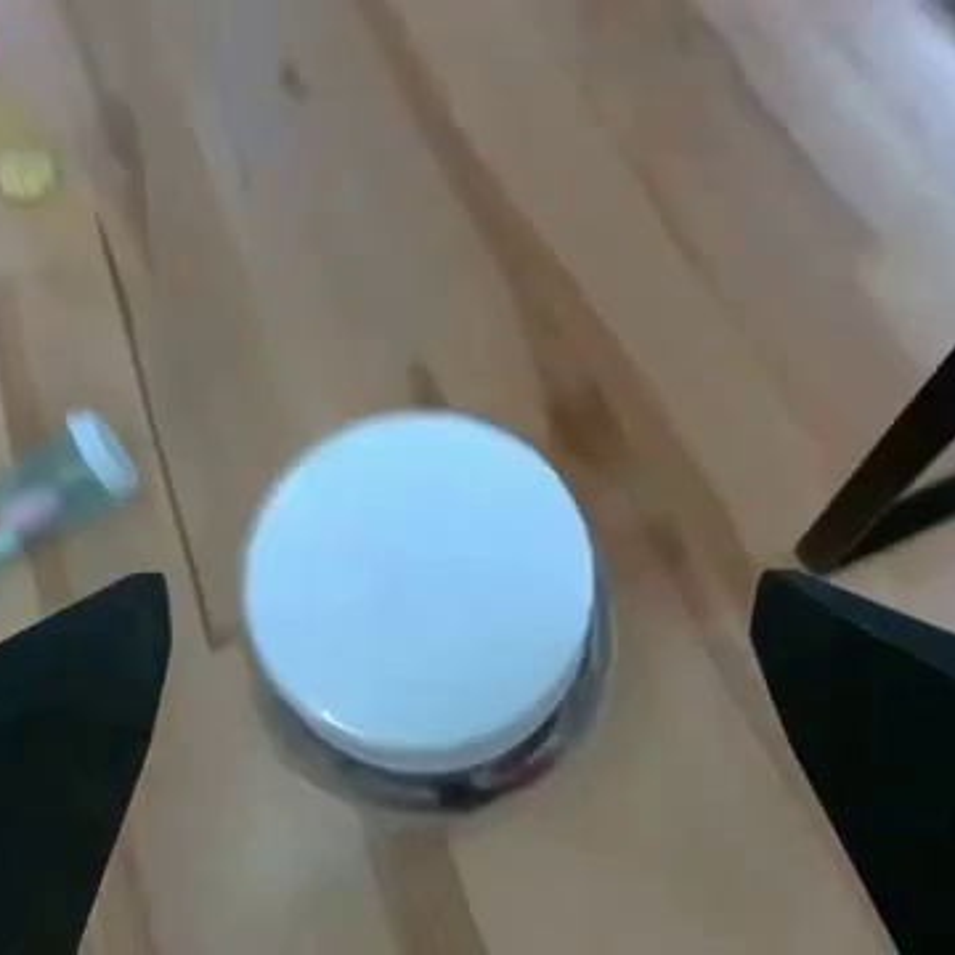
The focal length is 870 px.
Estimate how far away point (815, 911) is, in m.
0.19
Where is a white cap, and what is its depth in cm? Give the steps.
Pixel: (420, 584)
Edge pixels: (242, 594), (592, 594)
Span in the image = 592 - 242 = 350 px
Actual span ≈ 5.2 cm
Depth = focal length × actual span / span in the image = 870 × 5.2 / 350 = 12.9 cm
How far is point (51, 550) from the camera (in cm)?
24.9
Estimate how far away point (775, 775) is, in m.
0.20
